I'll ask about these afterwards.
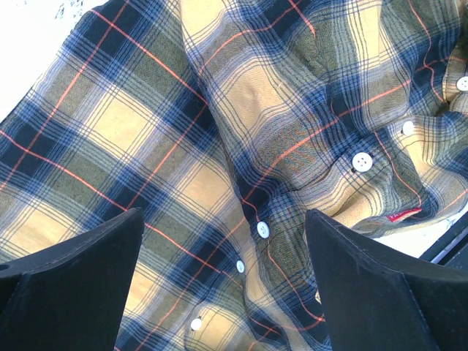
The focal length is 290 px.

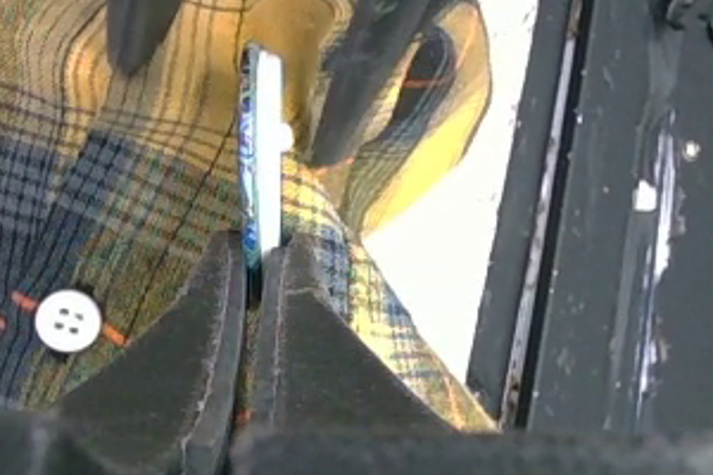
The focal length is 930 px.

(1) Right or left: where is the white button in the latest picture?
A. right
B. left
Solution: B
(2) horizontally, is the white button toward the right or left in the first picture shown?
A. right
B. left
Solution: A
